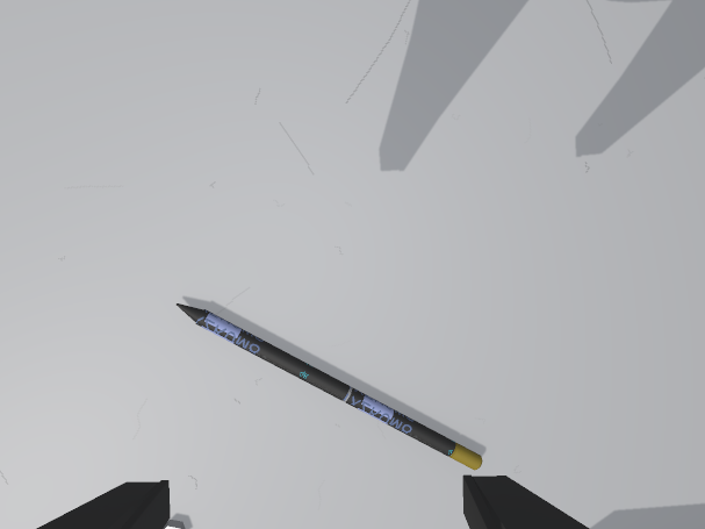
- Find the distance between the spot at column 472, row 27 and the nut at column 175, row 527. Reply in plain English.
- 24.1 centimeters
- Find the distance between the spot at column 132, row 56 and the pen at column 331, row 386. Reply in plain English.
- 15.2 centimeters
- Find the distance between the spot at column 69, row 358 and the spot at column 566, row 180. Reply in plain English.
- 21.9 centimeters
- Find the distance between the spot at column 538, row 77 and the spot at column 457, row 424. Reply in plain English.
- 15.1 centimeters
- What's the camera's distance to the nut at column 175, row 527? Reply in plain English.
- The camera is 23.8 centimeters from the nut at column 175, row 527.
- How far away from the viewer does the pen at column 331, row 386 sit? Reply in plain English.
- Looks like 23.2 centimeters.
